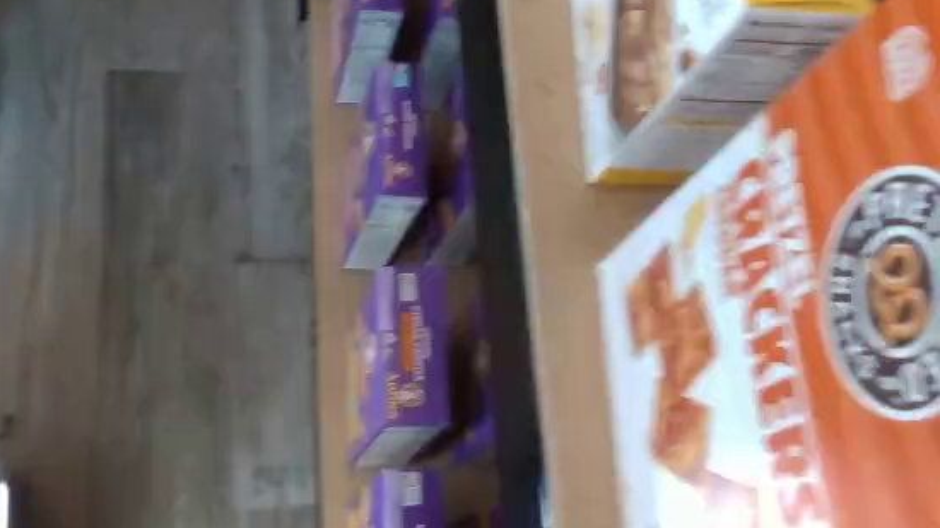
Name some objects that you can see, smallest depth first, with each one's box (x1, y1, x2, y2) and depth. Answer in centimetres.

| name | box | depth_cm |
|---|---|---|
| purple box | [352, 267, 451, 468] | 86.3 |
| purple box | [344, 63, 427, 270] | 92.3 |
| purple box | [427, 70, 475, 267] | 100.9 |

